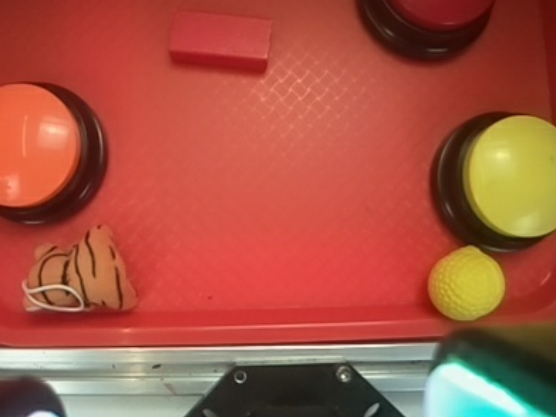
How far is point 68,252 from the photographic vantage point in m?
0.264

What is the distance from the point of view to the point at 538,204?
0.284 m

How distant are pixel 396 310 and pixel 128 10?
259 mm

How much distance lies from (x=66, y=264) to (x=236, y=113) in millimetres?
139

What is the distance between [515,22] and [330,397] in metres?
0.281

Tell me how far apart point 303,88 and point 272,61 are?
1.06 inches

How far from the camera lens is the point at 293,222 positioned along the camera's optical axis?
0.299m

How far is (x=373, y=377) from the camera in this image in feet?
0.968

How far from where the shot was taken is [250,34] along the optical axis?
11.81 inches

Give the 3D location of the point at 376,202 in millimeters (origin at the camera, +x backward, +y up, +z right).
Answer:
(-305, 4, 63)

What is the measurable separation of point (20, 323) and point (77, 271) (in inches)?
2.42

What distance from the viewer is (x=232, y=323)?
11.11 inches

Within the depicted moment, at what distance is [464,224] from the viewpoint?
0.297 metres

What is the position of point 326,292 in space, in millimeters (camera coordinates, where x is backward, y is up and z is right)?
(-298, -53, 31)

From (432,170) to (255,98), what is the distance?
4.87 inches

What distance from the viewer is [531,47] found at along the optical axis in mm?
327

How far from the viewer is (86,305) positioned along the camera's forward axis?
0.257 metres

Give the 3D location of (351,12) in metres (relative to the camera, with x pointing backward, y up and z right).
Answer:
(-0.318, 0.131, 0.049)
